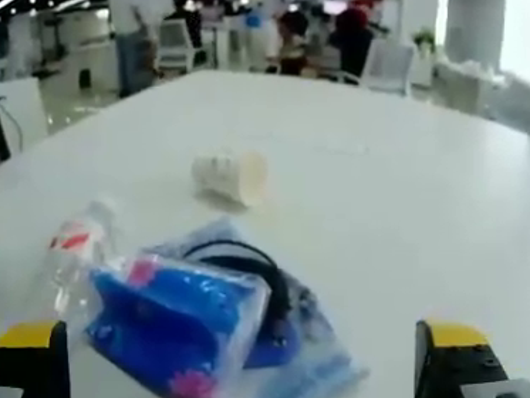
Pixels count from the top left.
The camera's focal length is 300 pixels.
I'm curious how wide the paper cup is. [mm]
55
Report the longest visible dimension of the paper cup. [mm]
97
Check which of the bottle and the paper cup is farther from the camera.
paper cup
